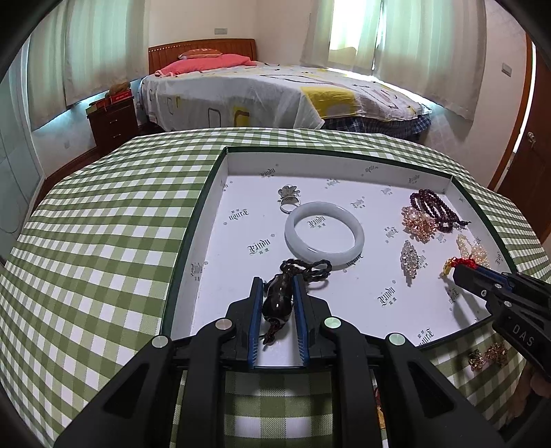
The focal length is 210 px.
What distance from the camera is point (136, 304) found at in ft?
0.411

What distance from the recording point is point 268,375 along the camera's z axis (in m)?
0.104

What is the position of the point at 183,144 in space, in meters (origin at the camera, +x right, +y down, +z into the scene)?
(-0.155, -0.141, 0.301)

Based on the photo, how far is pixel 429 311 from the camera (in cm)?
13.2

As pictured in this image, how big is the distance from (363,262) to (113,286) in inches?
8.30

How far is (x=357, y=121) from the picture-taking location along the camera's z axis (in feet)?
1.858

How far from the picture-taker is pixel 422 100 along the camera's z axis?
3.663 feet

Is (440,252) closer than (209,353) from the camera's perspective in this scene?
No

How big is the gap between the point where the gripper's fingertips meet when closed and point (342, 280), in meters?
0.053

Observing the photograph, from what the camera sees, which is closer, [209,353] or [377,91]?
[209,353]

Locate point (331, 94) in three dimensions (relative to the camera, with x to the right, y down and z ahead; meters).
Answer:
(0.139, -0.359, 0.459)

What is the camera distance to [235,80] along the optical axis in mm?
534

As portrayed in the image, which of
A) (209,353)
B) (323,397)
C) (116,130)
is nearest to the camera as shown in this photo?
(209,353)

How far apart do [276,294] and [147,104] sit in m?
1.941

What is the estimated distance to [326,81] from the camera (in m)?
0.635

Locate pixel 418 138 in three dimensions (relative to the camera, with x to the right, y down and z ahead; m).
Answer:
(1.143, -0.754, 1.320)

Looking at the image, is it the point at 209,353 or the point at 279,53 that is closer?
the point at 209,353

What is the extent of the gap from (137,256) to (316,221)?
0.548ft

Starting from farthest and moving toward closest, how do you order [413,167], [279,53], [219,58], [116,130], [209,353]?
[279,53]
[219,58]
[116,130]
[413,167]
[209,353]

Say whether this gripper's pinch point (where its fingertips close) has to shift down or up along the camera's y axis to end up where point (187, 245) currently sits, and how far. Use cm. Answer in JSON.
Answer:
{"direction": "up", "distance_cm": 2.5}

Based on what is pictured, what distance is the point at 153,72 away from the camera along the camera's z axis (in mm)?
1370

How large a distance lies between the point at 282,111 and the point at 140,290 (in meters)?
0.490

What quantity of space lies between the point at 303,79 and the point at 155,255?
0.711 m

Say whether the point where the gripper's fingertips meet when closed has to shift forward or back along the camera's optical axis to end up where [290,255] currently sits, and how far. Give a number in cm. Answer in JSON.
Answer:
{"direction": "forward", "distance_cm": 3.5}

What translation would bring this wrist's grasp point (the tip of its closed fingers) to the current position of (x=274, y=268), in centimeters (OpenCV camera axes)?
(-0.2, -0.6, 2.6)

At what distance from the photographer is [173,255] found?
0.523 ft

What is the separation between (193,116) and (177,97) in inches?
9.16
